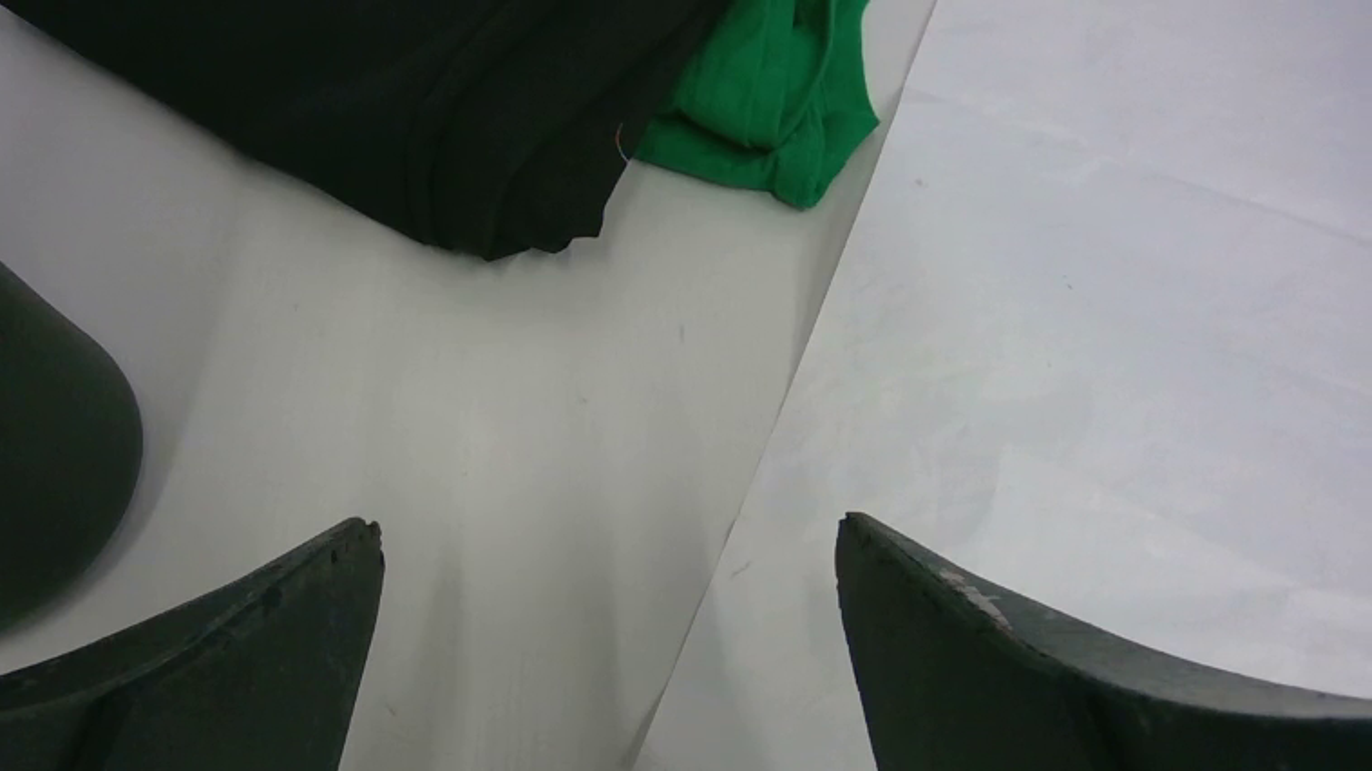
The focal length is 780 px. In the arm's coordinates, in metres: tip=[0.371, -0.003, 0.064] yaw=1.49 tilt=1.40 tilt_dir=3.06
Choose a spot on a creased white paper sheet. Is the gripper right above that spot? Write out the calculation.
Creased white paper sheet: at (1081, 397)
Where the gripper would land: (606, 614)
Error right in the picture ≈ 0.138 m
Error up in the picture ≈ 0.064 m
Picture right, in the arm's axes = (cos(yaw), sin(yaw)) = (cos(1.49), sin(1.49)) = (0.081, 0.997)
Picture up, in the arm's axes = (-sin(yaw), cos(yaw)) = (-0.997, 0.081)
Move = error right · picture right + error up · picture up = 0.138 · (0.081, 0.997) + 0.064 · (-0.997, 0.081) = (-0.053, 0.143) m
New position = tip + move = (0.371, -0.003) + (-0.053, 0.143) = (0.318, 0.140) m
Length of the move = √((-0.053)² + 0.143²) = 0.153 m
Lined up (within 0.02 m)? 0.153 ≥ 0.02, so no
